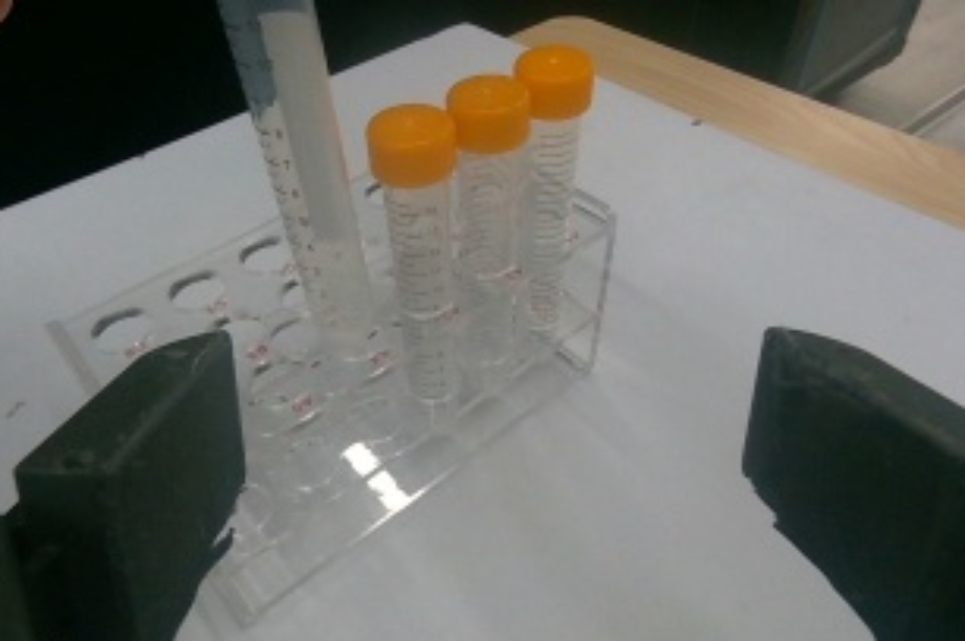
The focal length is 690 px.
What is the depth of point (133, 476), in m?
0.069
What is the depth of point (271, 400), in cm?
17.5
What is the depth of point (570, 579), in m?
0.209
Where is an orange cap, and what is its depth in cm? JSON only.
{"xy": [554, 70], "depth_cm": 17.2}
